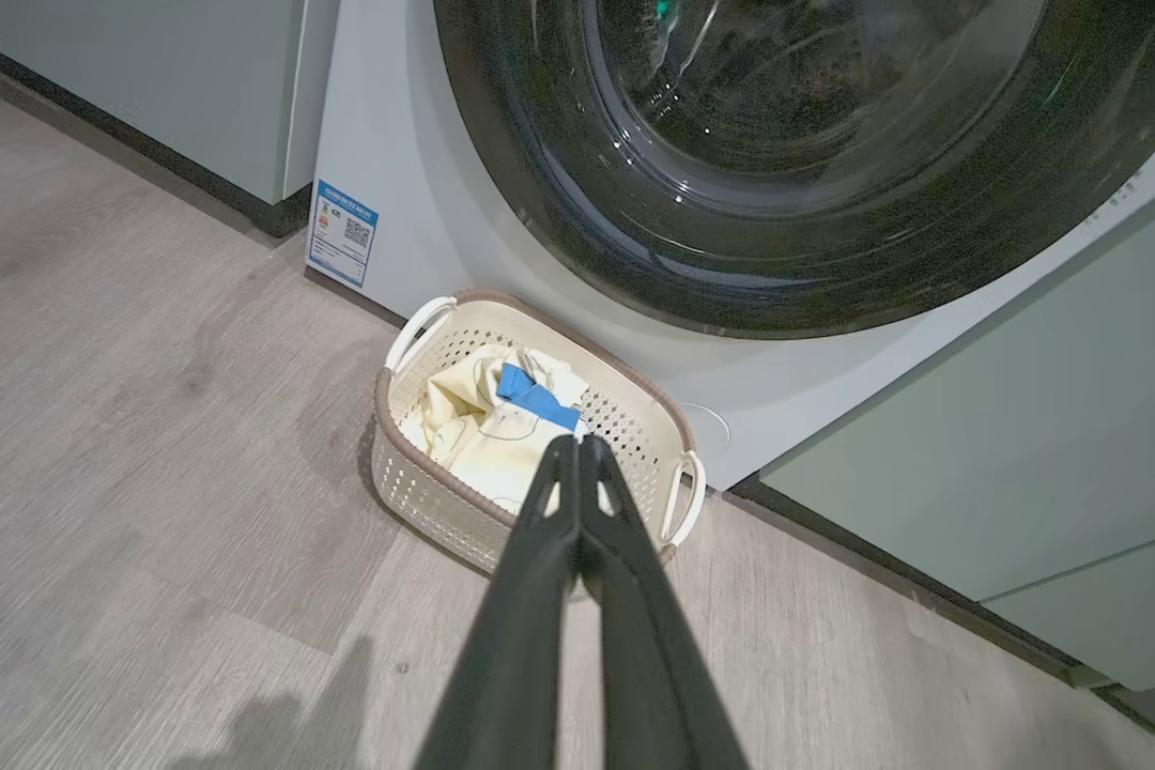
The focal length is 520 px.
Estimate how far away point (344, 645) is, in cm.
42.1
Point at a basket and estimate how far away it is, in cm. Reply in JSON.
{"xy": [472, 319], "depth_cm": 53.5}
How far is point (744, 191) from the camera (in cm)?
43.6
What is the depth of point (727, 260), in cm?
44.0
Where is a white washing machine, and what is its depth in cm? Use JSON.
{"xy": [771, 183], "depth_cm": 43.0}
